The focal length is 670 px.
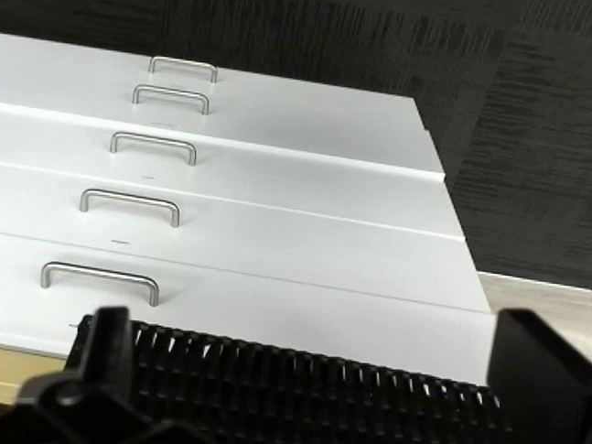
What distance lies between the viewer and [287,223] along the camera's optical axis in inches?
31.06

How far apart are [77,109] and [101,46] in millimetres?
392

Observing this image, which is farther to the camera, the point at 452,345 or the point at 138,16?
the point at 138,16

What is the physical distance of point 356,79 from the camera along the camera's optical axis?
4.346 ft

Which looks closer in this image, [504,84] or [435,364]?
[435,364]

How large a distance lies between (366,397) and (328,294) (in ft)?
0.921

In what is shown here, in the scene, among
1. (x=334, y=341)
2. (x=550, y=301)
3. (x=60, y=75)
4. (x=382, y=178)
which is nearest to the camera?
(x=334, y=341)

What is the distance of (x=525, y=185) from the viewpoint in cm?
144.0

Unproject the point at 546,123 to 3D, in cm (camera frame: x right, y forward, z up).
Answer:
(46.3, 137.6, 18.3)

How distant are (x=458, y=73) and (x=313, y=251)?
70.6cm

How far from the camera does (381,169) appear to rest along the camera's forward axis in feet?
3.152

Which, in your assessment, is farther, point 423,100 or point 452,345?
point 423,100

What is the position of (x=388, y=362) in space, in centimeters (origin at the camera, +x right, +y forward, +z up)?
(8.1, 61.5, -12.7)

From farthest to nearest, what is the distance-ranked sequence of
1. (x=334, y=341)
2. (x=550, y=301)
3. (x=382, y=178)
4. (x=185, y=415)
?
(x=550, y=301), (x=382, y=178), (x=334, y=341), (x=185, y=415)

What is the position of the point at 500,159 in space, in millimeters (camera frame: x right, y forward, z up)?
(392, 1413, 119)

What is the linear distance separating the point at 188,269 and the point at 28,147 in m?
0.310

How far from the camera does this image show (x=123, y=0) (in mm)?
1244

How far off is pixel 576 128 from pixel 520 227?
0.731ft

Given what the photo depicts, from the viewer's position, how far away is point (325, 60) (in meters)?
1.305

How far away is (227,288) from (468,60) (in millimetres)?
832

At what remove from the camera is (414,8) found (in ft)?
4.143

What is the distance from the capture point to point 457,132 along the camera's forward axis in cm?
138.1

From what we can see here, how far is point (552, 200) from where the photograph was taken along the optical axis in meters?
1.457
